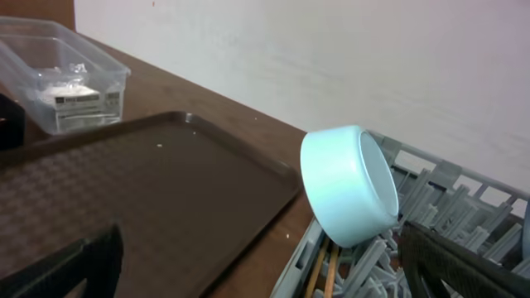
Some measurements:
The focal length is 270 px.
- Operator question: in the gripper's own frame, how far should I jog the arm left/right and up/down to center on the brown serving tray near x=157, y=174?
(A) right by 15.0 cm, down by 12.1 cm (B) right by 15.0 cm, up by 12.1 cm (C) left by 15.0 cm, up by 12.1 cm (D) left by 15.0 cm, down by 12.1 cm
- D
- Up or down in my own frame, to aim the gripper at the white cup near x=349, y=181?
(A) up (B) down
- B
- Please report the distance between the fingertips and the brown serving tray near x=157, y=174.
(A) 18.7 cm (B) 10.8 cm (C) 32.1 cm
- C
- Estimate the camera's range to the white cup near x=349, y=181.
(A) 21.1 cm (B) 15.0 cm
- A
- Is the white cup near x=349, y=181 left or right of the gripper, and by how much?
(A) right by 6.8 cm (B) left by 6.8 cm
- A
